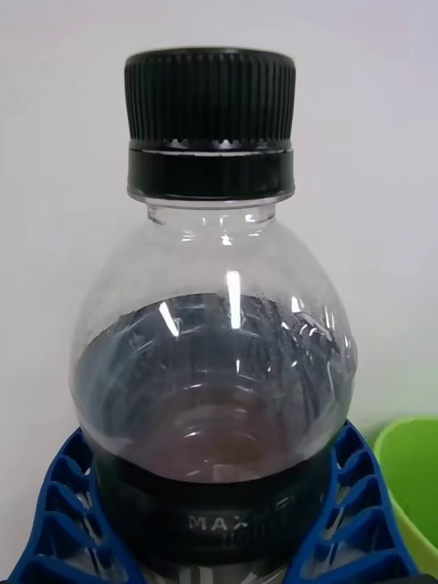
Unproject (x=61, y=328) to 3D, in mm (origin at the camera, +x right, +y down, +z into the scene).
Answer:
(-99, 22, 227)

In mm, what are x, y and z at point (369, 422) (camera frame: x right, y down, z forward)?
(138, 117, 326)

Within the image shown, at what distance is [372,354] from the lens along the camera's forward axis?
295 millimetres

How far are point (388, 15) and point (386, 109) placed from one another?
0.160 feet

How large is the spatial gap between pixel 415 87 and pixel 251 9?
0.370ft

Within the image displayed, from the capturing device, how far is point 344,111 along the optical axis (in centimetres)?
21.8

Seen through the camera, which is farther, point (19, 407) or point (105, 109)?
point (19, 407)

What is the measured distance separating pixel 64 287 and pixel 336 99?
0.657 ft

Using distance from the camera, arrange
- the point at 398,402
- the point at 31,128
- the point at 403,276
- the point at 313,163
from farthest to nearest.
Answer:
the point at 398,402
the point at 403,276
the point at 313,163
the point at 31,128

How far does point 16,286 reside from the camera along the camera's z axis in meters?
0.212

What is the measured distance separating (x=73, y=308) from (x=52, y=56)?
13.7 centimetres

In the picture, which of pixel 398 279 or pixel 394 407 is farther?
pixel 394 407

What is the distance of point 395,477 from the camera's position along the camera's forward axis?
0.315 meters

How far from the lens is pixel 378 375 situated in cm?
30.6

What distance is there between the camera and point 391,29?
207mm

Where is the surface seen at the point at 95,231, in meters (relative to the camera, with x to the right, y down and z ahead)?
(-0.072, -0.037, 0.210)

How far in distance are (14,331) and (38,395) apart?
49 millimetres

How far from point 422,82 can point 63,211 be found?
0.233 meters

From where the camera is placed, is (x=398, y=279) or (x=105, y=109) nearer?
(x=105, y=109)

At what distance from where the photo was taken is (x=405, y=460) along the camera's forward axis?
31.5 cm

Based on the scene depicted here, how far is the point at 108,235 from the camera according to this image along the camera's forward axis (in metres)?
0.213

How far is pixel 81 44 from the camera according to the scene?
0.592ft

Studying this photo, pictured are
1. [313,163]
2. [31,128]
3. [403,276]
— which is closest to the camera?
[31,128]
